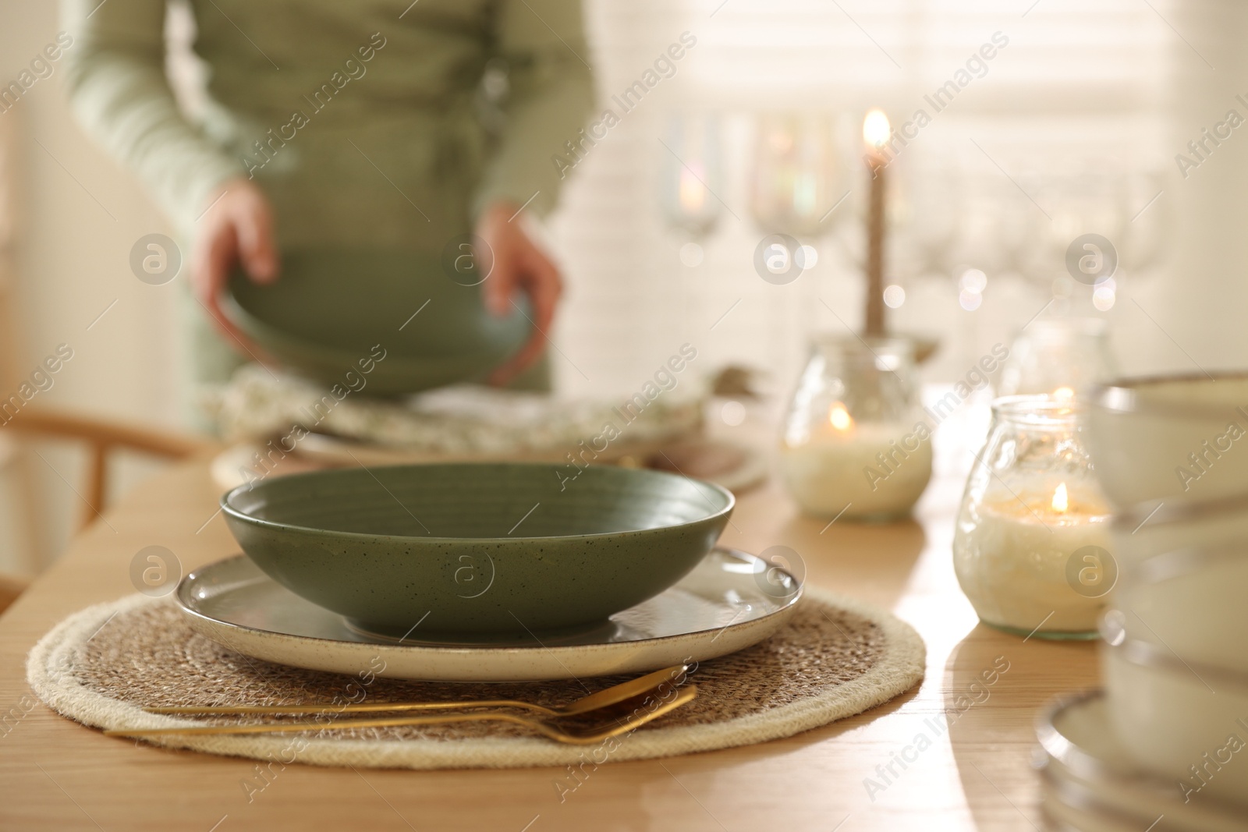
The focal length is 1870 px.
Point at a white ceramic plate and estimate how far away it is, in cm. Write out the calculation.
Pixel: (603, 649)
Opposite edges: (193, 629), (788, 619)
Size in the image = √((788 − 193)² + (629 − 619)²) = 595 px
Actual size ≈ 24.6 cm
Depth = focal length × actual size / size in the image = 1870 × 24.6 / 595 = 77.3 cm
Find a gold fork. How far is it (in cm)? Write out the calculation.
Pixel: (434, 720)
Opposite edges: (109, 735), (693, 700)
Size in the image = √((693 − 109)² + (735 − 700)²) = 585 px
Actual size ≈ 22.1 cm
Depth = focal length × actual size / size in the image = 1870 × 22.1 / 585 = 70.6 cm
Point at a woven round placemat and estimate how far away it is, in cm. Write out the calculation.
Pixel: (725, 706)
Opposite edges: (33, 688), (919, 675)
Size in the image = √((919 − 33)² + (688 − 675)²) = 886 px
Actual size ≈ 36.0 cm
Depth = focal length × actual size / size in the image = 1870 × 36.0 / 886 = 76.0 cm
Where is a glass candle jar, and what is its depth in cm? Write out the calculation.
Pixel: (1036, 523)
Opposite edges: (1029, 395), (1041, 635)
Size in the image = √((1041 − 1029)² + (635 − 395)²) = 240 px
Actual size ≈ 11.0 cm
Depth = focal length × actual size / size in the image = 1870 × 11.0 / 240 = 85.7 cm
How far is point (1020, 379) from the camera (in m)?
1.265
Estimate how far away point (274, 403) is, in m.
1.356
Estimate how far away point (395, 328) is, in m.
1.477
